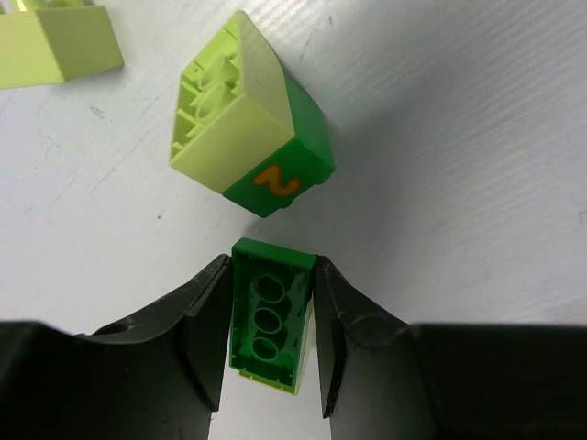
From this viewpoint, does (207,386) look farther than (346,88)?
No

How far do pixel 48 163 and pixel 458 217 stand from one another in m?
0.18

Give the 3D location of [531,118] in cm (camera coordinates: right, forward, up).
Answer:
(8.0, 11.6, 3.4)

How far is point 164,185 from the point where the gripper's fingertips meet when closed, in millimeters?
60

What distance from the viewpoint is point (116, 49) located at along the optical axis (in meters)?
0.13

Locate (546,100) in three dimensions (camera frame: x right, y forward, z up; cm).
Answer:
(8.2, 11.2, 3.9)

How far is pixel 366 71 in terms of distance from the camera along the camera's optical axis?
0.12 meters

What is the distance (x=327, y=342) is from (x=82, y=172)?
5.43 inches

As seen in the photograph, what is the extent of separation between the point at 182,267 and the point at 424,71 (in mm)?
140

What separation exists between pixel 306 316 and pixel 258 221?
1.82 inches

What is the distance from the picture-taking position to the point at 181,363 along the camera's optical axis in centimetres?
7.5

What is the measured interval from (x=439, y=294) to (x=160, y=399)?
0.14 meters

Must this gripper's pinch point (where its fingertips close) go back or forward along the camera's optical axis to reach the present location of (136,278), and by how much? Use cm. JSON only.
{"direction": "forward", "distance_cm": 4.7}

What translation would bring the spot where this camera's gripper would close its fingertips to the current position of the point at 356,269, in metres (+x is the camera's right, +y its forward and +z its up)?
(0.037, 0.015, -0.004)

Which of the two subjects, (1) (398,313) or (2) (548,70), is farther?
(1) (398,313)

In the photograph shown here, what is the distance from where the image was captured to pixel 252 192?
0.368 feet

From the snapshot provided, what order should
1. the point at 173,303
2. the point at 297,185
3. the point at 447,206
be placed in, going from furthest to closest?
the point at 447,206 → the point at 297,185 → the point at 173,303

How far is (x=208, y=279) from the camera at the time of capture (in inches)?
4.43

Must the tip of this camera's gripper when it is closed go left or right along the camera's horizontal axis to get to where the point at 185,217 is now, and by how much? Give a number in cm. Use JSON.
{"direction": "left", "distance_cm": 4.1}

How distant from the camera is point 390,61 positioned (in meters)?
0.12

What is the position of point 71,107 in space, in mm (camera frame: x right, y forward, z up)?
(-89, 146, 48)

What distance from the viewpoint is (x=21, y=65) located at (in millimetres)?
106

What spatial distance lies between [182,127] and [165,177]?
0.168 ft

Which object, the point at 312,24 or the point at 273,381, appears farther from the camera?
the point at 273,381

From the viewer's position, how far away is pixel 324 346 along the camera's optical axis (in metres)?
0.10

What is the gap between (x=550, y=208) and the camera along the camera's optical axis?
0.13 metres

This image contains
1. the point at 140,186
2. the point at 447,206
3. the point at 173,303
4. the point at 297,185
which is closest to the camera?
the point at 173,303
